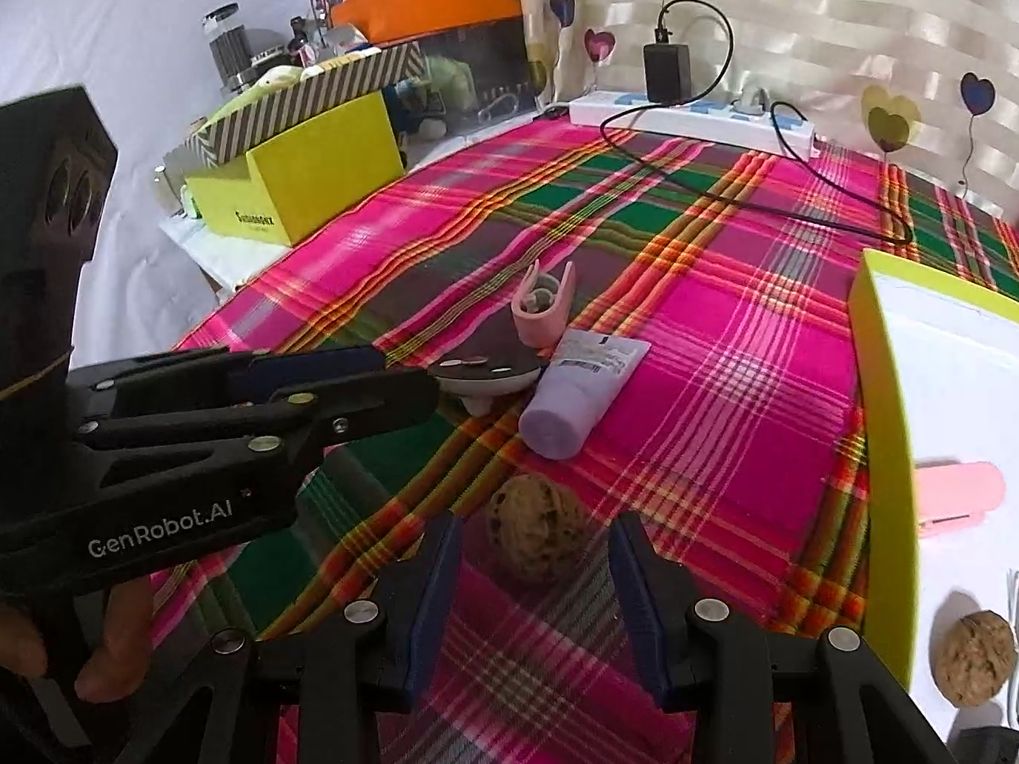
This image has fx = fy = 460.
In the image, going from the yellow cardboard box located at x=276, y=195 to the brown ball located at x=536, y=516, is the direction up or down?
down
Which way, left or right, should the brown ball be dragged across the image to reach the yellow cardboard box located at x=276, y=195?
left
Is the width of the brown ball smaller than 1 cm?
no
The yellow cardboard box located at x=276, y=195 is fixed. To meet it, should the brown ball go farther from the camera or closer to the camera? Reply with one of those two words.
farther
